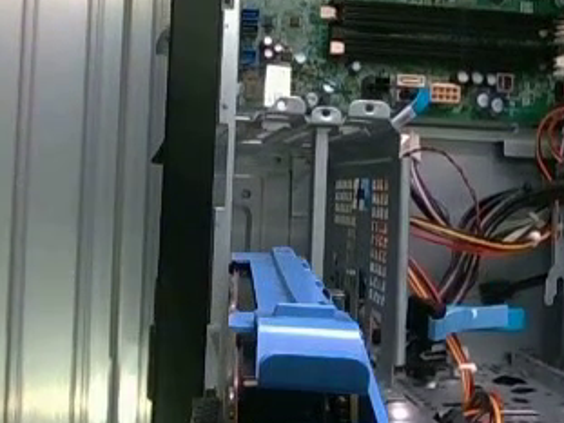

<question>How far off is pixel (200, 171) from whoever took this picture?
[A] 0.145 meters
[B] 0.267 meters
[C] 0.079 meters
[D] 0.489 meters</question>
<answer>B</answer>
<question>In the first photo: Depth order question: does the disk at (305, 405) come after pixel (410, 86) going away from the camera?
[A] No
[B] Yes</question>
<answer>A</answer>
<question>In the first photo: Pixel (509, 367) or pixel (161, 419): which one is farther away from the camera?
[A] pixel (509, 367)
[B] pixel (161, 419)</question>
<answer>A</answer>
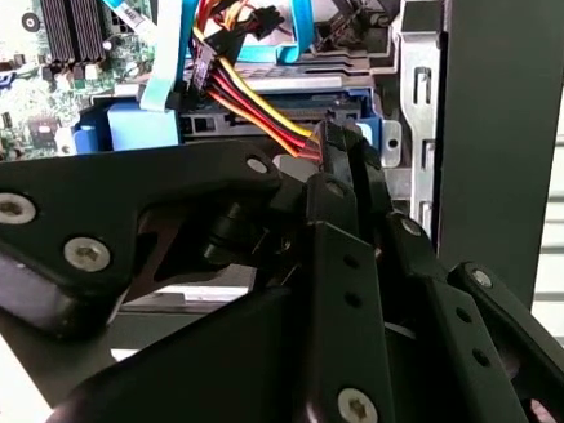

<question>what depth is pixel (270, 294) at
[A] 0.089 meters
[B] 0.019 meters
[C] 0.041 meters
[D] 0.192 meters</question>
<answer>A</answer>
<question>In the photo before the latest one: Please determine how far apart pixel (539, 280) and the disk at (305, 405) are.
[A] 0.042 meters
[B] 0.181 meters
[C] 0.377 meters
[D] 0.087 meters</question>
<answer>C</answer>
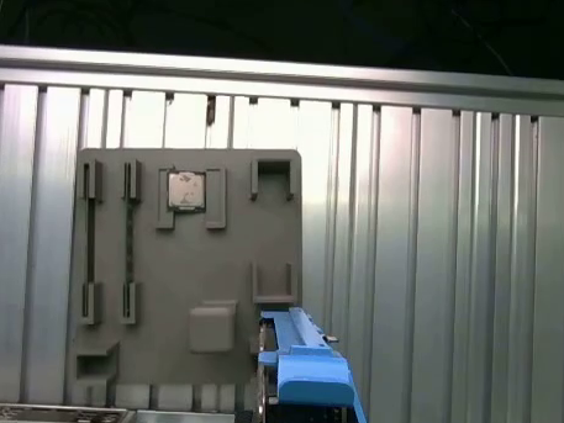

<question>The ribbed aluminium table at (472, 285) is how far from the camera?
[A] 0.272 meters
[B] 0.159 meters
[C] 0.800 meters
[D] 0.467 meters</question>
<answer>D</answer>
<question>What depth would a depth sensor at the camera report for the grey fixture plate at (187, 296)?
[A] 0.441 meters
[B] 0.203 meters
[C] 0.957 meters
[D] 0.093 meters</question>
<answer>A</answer>
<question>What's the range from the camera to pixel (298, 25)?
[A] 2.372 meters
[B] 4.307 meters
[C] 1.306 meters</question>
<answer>C</answer>
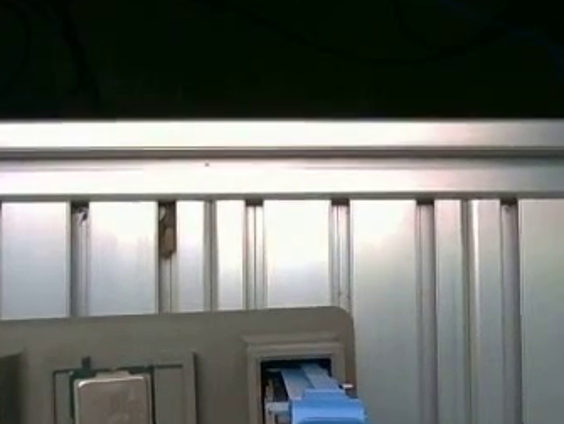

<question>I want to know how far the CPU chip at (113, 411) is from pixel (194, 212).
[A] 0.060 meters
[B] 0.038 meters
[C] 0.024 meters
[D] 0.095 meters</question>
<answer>D</answer>
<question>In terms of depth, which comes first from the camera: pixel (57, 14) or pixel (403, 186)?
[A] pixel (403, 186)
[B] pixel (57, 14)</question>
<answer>A</answer>
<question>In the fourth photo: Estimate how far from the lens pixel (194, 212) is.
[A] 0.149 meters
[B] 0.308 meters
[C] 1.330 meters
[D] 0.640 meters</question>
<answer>B</answer>
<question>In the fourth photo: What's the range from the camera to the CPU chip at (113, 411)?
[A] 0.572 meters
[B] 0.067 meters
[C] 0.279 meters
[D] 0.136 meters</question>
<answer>C</answer>
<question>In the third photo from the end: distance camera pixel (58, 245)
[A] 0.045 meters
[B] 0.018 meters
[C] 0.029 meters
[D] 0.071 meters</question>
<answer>D</answer>
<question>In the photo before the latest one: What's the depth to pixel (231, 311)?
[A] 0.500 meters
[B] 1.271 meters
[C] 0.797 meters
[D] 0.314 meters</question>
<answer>D</answer>
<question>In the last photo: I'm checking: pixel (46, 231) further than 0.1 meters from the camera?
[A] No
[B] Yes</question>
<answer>B</answer>
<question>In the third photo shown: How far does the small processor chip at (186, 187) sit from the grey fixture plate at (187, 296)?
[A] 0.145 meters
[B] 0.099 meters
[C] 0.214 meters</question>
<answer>B</answer>
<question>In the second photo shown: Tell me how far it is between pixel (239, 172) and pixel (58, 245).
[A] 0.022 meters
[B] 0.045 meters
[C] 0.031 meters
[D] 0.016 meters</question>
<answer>B</answer>
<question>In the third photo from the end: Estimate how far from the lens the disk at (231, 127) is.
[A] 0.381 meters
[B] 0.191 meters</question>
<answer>B</answer>
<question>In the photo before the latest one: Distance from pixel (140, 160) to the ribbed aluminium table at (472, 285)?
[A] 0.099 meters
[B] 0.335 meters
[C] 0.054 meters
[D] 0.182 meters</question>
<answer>B</answer>
